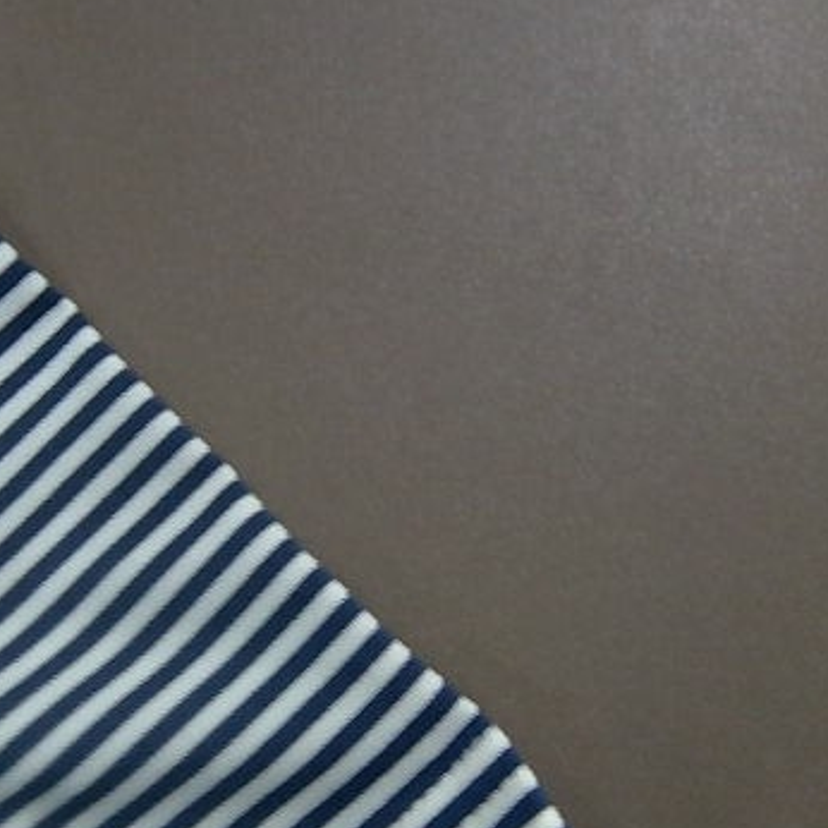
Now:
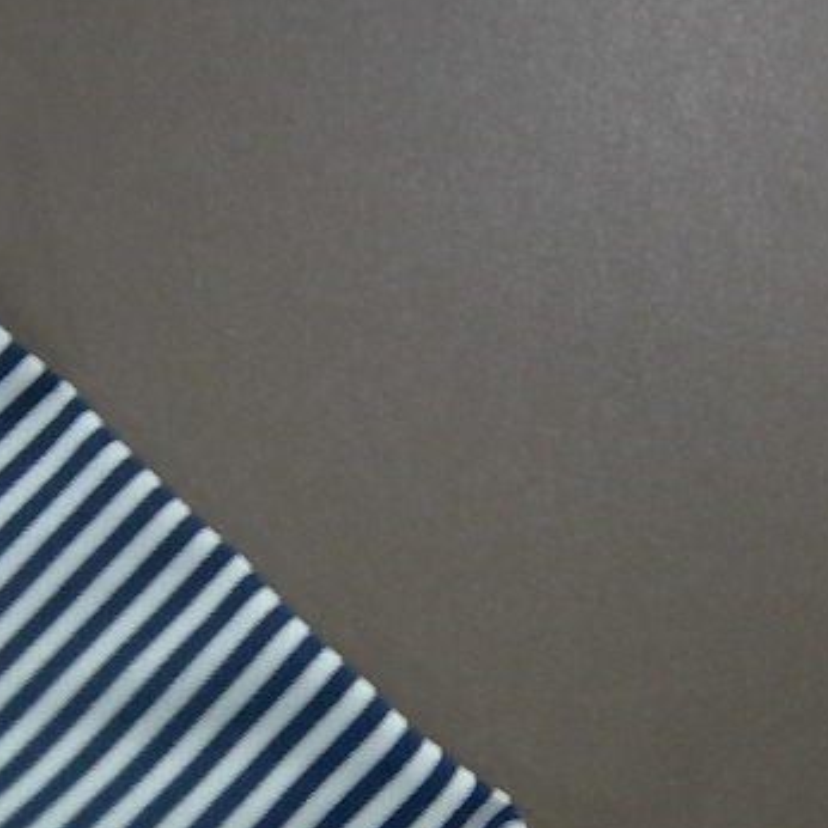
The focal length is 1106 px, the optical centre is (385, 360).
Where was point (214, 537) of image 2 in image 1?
[202, 446]
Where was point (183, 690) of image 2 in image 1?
[172, 580]
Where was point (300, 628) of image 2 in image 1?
[279, 532]
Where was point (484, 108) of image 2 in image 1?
[463, 40]
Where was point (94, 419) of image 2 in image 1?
[92, 334]
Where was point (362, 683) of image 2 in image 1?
[335, 585]
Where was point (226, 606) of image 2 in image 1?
[210, 511]
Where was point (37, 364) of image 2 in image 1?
[40, 281]
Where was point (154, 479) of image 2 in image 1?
[147, 391]
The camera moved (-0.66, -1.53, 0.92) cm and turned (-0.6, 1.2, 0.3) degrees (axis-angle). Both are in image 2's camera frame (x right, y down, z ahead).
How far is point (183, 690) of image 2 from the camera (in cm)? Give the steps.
Same point in image 1: (172, 580)
Lens distortion: small
With the camera's turn undone = (172, 580) rotated by (0.6, -1.2, -0.3) degrees = (149, 570)
Disparity in y = 570 - 690 = -120 px
Pixels from centre = 570 - 360 = 210 px
Depth = (focal length * move down - pixels from centre * move ahead) / disparity = (1106 * (-1.53) - 210 * 0.92) / (-120) = (-1692.18 - 193.2) / (-120) = -1885.38 / (-120) = 15.7 cm
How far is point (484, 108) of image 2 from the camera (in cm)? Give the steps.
Same point in image 1: (463, 40)
Lens distortion: small
With the camera's turn undone = (463, 40) rotated by (0.6, -1.2, -0.3) degrees = (438, 27)
Disparity in y = 27 - 108 = -81 px
Pixels from centre = 27 - 360 = -333 px
Depth = (focal length * move down - pixels from centre * move ahead) / disparity = (1106 * (-1.53) - (-333) * 0.92) / (-81) = (-1692.18 - (-306.36)) / (-81) = -1385.82 / (-81) = 17.1 cm
